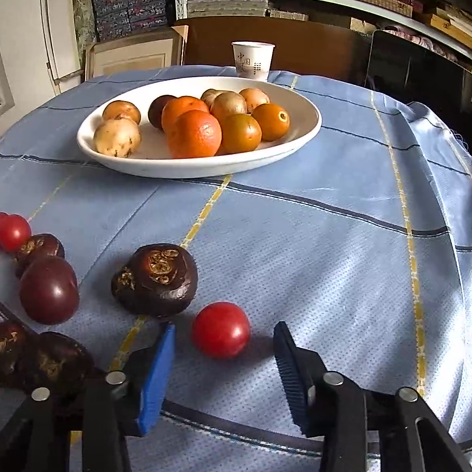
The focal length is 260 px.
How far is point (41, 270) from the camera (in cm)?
11.5
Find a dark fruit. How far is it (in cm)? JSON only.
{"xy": [156, 284], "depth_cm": 12.6}
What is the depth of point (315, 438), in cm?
9.7
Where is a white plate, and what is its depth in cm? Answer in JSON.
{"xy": [152, 160], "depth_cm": 16.4}
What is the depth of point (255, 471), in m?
0.09
